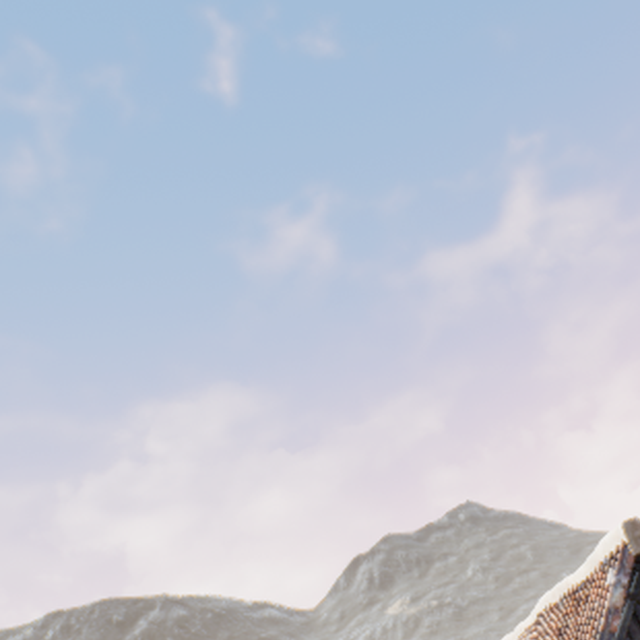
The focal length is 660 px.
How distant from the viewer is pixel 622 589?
551 cm

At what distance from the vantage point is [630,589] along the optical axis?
6.11 m

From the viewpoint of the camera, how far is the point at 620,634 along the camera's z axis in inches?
230

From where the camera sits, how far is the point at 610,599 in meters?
5.50
